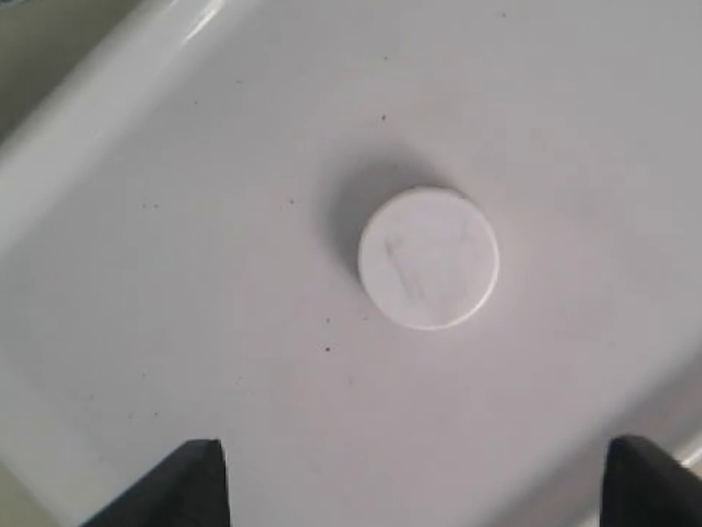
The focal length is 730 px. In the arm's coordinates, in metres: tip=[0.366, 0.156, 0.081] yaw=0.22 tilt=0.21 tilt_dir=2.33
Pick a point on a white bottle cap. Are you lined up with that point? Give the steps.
White bottle cap: pixel (431, 257)
Going straight down, the gripper lands at: (444, 343)
Error right in the image ~ -0.004 m
Error up in the image ~ 0.027 m
Image right, in the arm's axes = (cos(yaw), sin(yaw)) = (cos(0.22), sin(0.22)) = (0.976, 0.218)
Image up, in the arm's axes = (-sin(yaw), cos(yaw)) = (-0.218, 0.976)
Move = error right * image right + error up * image up = -0.004 * (0.976, 0.218) + 0.027 * (-0.218, 0.976) = (-0.010, 0.025) m
Goal = tip + move = (0.366, 0.156) + (-0.010, 0.025) = (0.356, 0.181) m
Distance to move = sqrt((-0.010)**2 + 0.025**2) = 0.027 m
Lined up (within 0.02 m)? 0.027 >= 0.02, so no
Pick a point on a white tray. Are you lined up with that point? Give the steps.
White tray: pixel (650, 140)
Going straight down, the gripper lands at: (444, 343)
Error right in the image ~ 0.056 m
Error up in the image ~ 0.060 m
Image right, in the arm's axes = (cos(yaw), sin(yaw)) = (cos(0.22), sin(0.22)) = (0.976, 0.218)
Image up, in the arm's axes = (-sin(yaw), cos(yaw)) = (-0.218, 0.976)
Move = error right * image right + error up * image up = 0.056 * (0.976, 0.218) + 0.060 * (-0.218, 0.976) = (0.042, 0.071) m
Goal = tip + move = (0.366, 0.156) + (0.042, 0.071) = (0.408, 0.227) m
Distance to move = sqrt(0.042**2 + 0.071**2) = 0.082 m
Lined up (within 0.02 m)? 0.082 >= 0.02, so no
